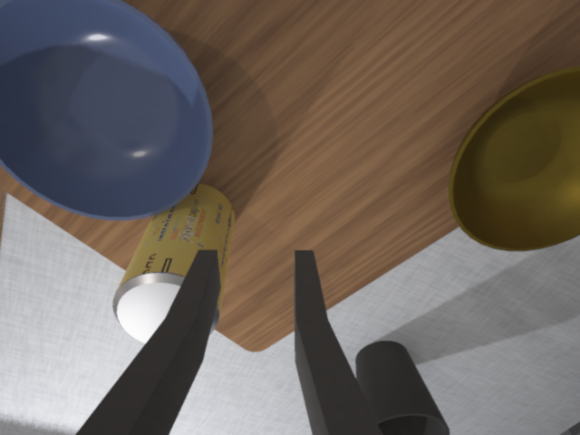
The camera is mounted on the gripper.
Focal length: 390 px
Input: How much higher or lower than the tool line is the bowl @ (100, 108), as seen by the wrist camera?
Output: 0.2 in up
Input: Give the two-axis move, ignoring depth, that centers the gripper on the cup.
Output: 4.6 in right, 10.3 in down
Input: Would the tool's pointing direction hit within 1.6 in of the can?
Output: no
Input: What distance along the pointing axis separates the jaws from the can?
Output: 3.9 in
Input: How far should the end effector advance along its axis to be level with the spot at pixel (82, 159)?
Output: 7.1 in
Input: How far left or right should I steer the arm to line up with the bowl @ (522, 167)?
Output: 8.1 in right
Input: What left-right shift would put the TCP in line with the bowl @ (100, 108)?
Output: 5.1 in left
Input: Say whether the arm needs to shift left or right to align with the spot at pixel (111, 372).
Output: left
